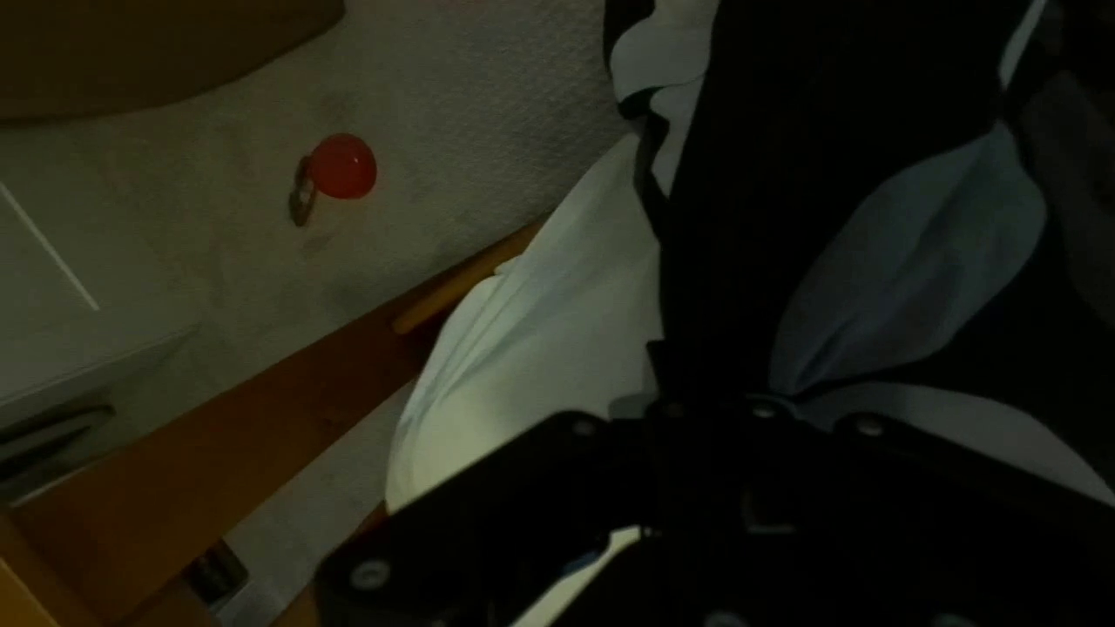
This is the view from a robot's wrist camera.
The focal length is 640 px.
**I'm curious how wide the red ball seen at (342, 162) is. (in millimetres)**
117 mm

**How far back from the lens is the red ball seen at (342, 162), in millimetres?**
1131 mm

